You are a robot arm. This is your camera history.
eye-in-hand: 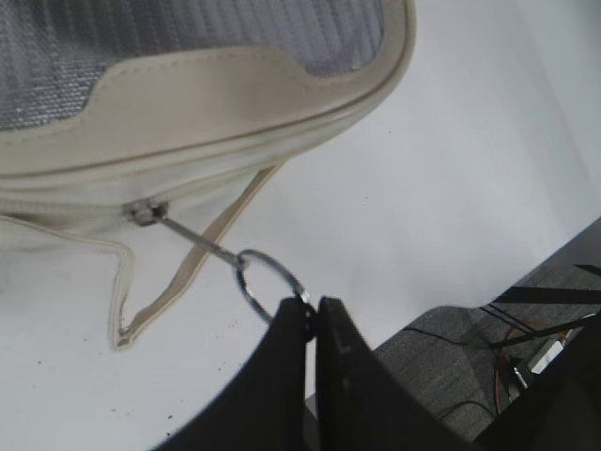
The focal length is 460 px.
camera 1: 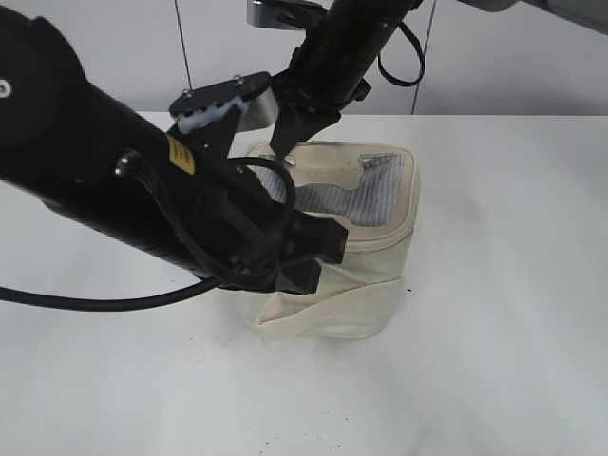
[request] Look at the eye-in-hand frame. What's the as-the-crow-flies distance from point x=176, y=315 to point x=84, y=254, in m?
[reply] 0.060 m.
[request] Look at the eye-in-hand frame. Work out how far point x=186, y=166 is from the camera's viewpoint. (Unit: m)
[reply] 0.143 m.
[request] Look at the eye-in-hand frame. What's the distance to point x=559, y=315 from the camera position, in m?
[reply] 1.353 m.
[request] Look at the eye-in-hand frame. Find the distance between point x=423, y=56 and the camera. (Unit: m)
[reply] 0.371 m.
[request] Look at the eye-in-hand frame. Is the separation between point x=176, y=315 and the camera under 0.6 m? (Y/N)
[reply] Y.
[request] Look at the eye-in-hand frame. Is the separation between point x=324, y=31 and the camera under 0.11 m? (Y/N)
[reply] N.
